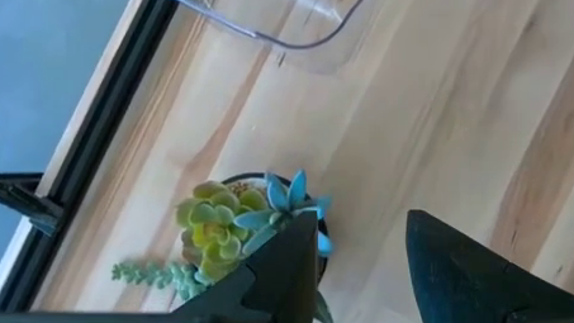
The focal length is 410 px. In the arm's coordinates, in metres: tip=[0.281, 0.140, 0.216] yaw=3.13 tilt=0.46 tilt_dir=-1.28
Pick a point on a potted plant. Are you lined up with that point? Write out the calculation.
Potted plant: at (235, 213)
Where the gripper would land: (384, 209)
Offset right in the picture ≈ -0.094 m
Offset up in the picture ≈ -0.001 m
Picture right, in the arm's axes = (cos(yaw), sin(yaw)) = (cos(3.13), sin(3.13)) = (-1.000, 0.012)
Picture up, in the arm's axes = (-sin(yaw), cos(yaw)) = (-0.012, -1.000)
Move = offset right * picture right + offset up * picture up = -0.094 * (-1.000, 0.012) + (-0.001) * (-0.012, -1.000) = (0.094, 0.000) m
New position = tip + move = (0.281, 0.140) + (0.094, 0.000) = (0.375, 0.140) m
Length of the move = sqrt(0.094^2 + 0.000^2) = 0.094 m
Lined up (within 0.02 m)? 0.094 >= 0.02, so no
